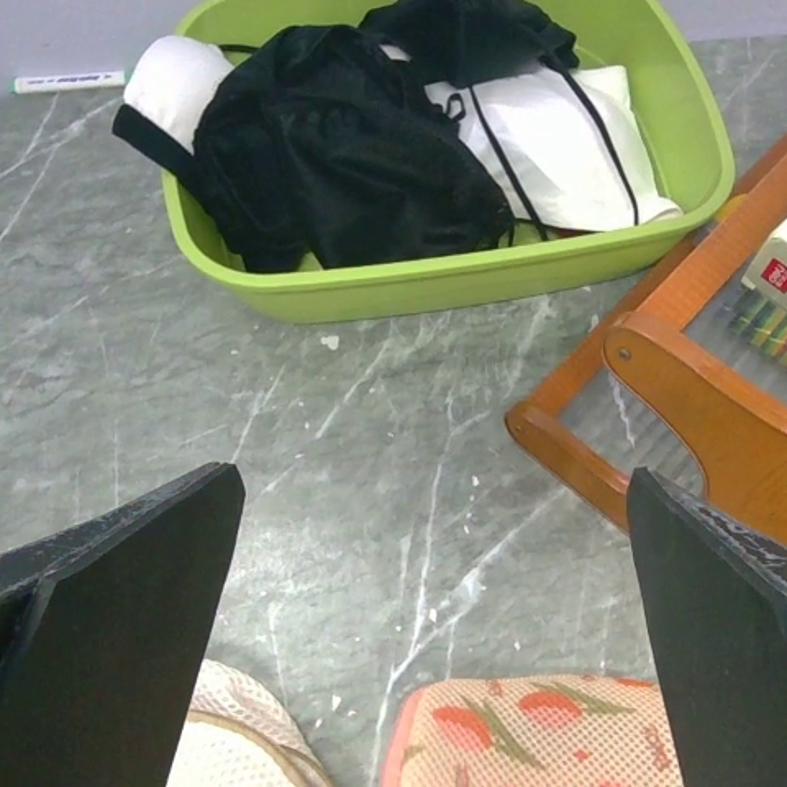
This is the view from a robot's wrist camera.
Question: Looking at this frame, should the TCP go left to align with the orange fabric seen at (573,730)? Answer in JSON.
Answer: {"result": false}

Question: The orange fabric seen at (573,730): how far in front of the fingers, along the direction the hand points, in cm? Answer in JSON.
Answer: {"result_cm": 1.0}

